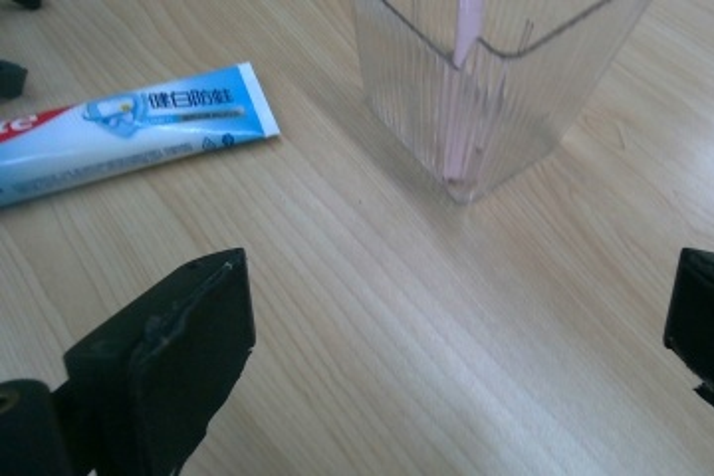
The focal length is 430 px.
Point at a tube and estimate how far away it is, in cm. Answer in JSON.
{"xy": [127, 123], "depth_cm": 22.3}
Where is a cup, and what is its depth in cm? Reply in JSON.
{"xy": [490, 84], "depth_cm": 15.5}
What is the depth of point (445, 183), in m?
0.24
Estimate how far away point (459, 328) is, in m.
0.21
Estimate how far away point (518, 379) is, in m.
0.20
